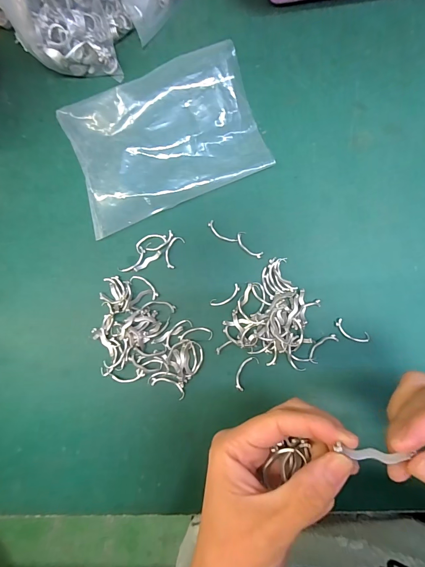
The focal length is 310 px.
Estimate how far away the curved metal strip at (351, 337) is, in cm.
28.8
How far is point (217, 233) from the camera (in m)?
0.308
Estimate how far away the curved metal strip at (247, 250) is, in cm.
30.6
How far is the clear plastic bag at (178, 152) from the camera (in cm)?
31.2
